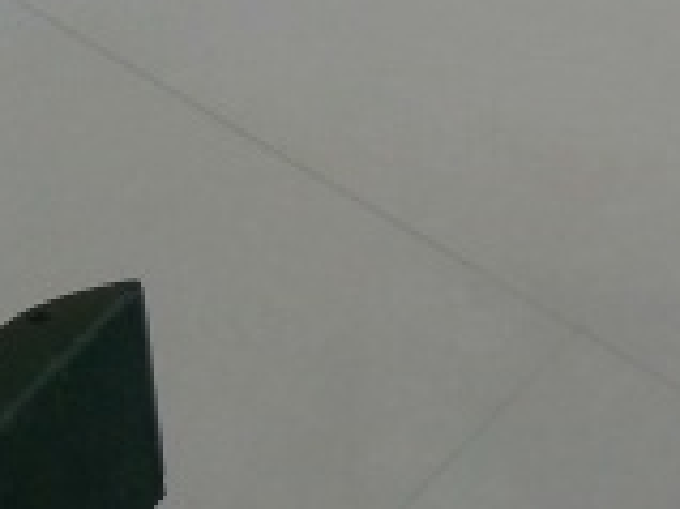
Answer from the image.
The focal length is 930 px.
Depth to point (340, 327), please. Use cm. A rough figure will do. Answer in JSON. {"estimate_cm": 20}
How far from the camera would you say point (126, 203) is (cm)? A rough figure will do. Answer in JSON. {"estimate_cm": 24}
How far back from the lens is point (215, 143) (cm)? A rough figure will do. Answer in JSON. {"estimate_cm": 26}
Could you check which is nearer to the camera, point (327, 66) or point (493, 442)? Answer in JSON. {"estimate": "point (493, 442)"}
